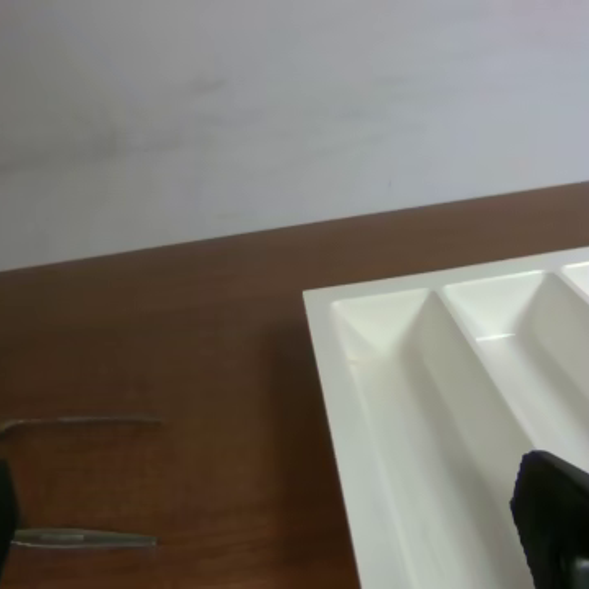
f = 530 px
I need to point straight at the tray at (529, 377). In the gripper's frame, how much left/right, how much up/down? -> Right by 18.0 cm / down by 13.9 cm.
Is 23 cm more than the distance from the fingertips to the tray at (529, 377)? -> No.
